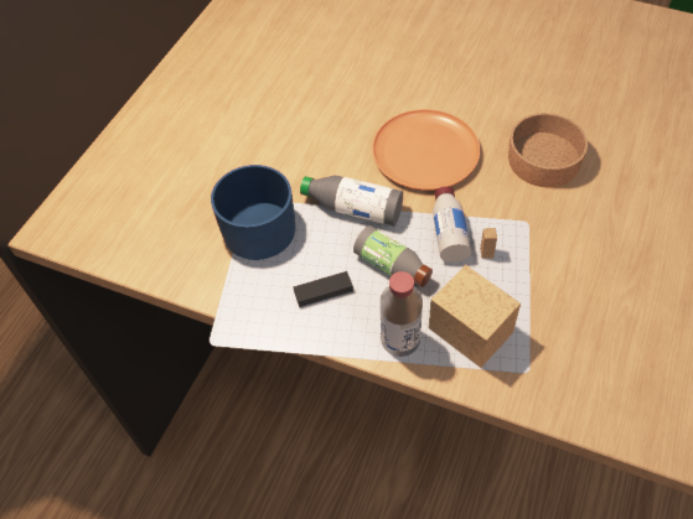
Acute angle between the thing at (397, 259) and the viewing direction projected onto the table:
48°
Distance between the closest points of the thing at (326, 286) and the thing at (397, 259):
0.029 m
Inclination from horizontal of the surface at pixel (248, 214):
0°
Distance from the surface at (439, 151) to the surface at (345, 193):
0.200 m
